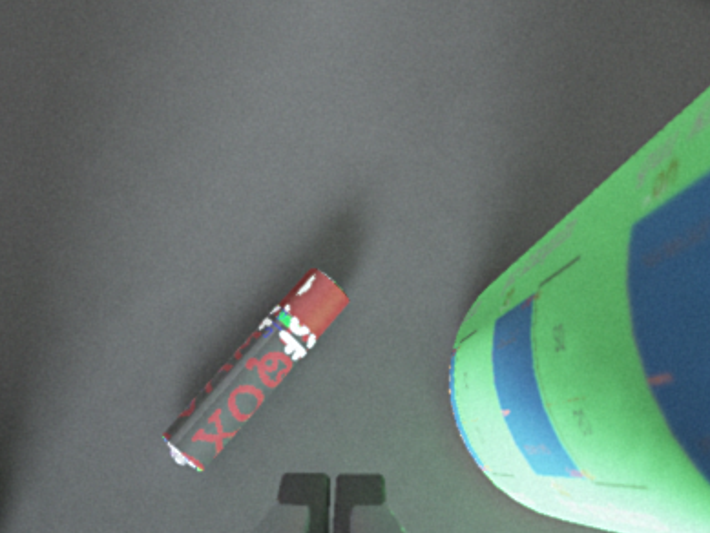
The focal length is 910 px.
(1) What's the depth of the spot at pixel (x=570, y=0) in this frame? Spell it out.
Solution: twenty-one centimetres
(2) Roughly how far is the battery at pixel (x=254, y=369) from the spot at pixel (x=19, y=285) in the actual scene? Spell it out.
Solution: five centimetres
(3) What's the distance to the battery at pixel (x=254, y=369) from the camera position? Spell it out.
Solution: eighteen centimetres
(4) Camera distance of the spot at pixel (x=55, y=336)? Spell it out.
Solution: nineteen centimetres
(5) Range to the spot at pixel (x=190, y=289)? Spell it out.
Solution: nineteen centimetres
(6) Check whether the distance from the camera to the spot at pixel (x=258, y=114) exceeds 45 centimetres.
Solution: no
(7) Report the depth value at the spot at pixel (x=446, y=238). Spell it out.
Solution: nineteen centimetres
